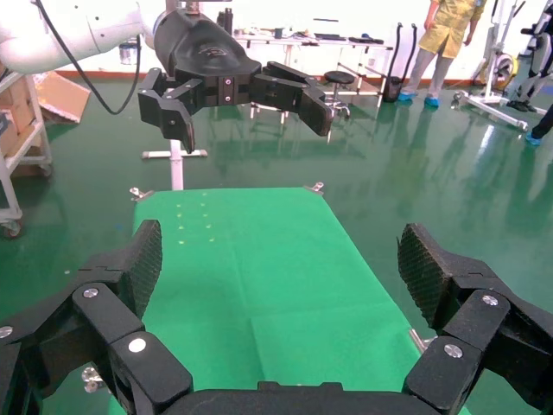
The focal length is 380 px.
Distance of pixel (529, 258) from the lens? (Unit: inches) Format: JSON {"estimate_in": 94.0}
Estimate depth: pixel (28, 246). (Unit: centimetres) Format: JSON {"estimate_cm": 193.2}
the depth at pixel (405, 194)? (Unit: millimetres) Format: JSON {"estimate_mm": 2969}
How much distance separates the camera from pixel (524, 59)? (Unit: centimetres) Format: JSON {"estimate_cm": 512.5}
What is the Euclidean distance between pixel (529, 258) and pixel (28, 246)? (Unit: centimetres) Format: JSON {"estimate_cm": 292.0}
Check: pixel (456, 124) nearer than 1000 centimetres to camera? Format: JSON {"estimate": true}
